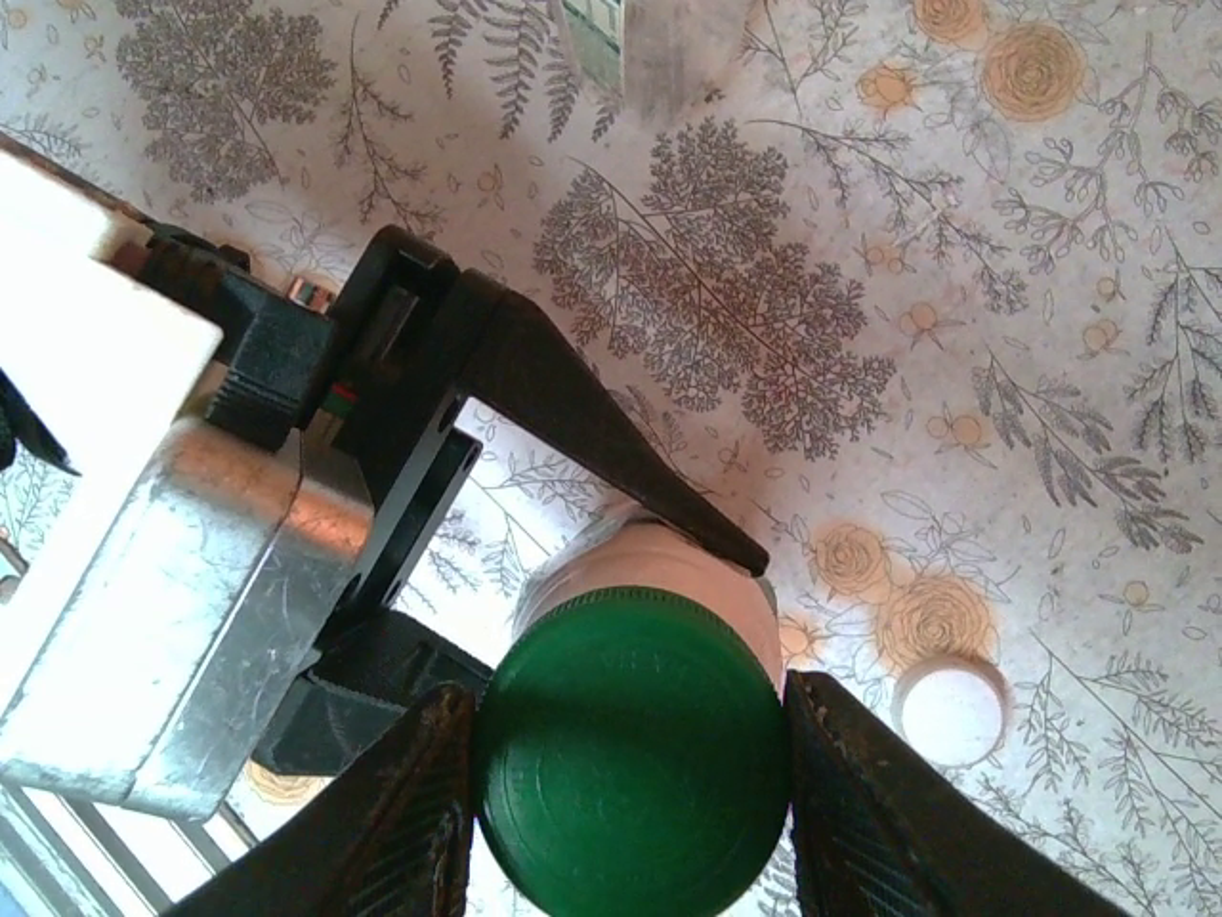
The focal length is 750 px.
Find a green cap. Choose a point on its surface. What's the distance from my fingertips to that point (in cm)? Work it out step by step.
Where the fingertips would meet: pixel (629, 714), depth ≈ 9.6 cm
Green cap: pixel (634, 740), depth ≈ 8.9 cm
Forward = object depth - fingertip depth = 8.9 - 9.6 = -0.7 cm
Right of the fingertips ≈ 0.1 cm
Down from the fingertips ≈ 0.1 cm
Distance = √(forward² + right² + down²) = √((-0.7)² + 0.1² + 0.1²) = 0.7 cm
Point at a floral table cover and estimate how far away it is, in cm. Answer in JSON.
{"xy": [898, 295], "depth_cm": 29.0}
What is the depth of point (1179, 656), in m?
0.280
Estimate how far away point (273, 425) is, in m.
0.083
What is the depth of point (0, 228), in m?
0.073
